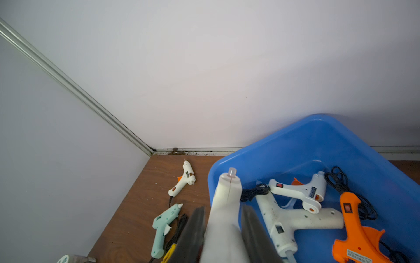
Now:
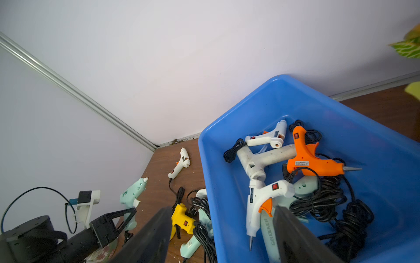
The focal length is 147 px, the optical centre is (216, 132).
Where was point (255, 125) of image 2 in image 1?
[279, 163]
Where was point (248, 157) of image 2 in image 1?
[274, 213]
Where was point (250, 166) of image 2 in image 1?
[277, 228]
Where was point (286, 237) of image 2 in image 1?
on the gripper
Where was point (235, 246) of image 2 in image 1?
out of view
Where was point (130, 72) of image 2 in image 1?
[134, 72]
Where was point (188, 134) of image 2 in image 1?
[192, 146]
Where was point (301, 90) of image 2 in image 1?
[370, 153]
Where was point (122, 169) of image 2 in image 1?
[111, 174]
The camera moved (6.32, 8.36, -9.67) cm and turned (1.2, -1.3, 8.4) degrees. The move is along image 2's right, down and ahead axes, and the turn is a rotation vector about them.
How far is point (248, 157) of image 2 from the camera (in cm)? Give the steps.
In image 1: (274, 213)
Lens distortion: small, but non-square pixels can throw off triangulation
Depth by eye ≈ 40.4 cm
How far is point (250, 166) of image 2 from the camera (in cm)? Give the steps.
In image 1: (277, 228)
Lens distortion: small, but non-square pixels can throw off triangulation
Depth by eye ≈ 38.6 cm
